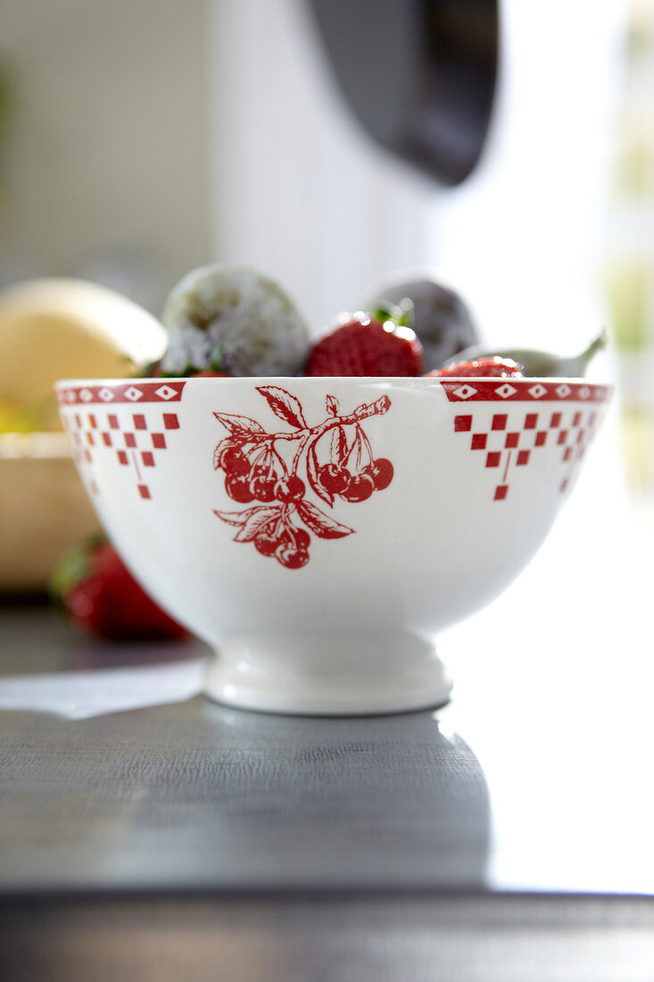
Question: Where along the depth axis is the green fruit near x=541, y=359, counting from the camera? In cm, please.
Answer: That's 38.8 cm.

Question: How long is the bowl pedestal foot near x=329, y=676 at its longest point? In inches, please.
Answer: 2.3 in, roughly.

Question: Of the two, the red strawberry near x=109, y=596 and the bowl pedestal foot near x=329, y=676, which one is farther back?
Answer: I think the red strawberry.

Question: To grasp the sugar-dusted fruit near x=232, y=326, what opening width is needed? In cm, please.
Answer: The sugar-dusted fruit near x=232, y=326: about 3.6 cm.

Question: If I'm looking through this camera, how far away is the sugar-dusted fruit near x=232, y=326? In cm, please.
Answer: About 36.5 cm.

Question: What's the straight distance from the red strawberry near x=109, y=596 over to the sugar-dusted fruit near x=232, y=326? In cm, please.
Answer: Roughly 11.3 cm.

